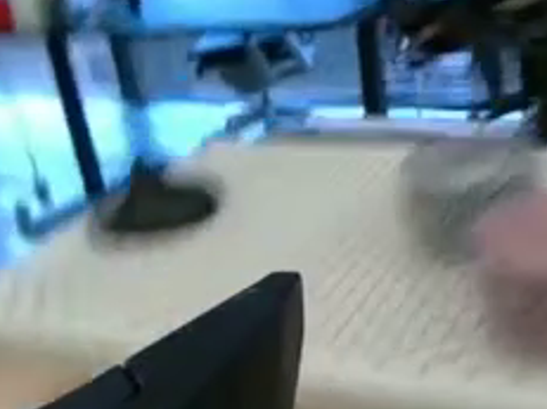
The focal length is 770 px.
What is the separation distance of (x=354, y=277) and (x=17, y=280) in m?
0.166

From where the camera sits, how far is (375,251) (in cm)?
35.6

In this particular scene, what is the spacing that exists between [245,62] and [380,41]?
39.11 inches

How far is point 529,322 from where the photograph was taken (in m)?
0.241

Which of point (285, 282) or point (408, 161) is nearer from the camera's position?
point (285, 282)

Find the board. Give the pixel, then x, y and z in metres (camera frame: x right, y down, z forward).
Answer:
[351,296], at (0.034, 0.039, 0.322)

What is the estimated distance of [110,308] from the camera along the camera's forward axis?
0.352 metres

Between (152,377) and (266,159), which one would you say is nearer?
(152,377)

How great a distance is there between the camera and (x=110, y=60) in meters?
4.650

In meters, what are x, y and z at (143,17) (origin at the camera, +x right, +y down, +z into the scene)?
(-0.442, -0.656, 2.766)

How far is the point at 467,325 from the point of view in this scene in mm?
285

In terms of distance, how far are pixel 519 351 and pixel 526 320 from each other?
0.017m

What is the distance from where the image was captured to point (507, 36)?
19.50 inches

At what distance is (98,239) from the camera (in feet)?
1.379

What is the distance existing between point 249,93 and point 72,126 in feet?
2.533

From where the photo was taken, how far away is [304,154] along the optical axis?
496 millimetres

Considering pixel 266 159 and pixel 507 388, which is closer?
pixel 507 388

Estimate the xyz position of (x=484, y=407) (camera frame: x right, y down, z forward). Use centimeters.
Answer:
(6.8, 6.6, 24.2)
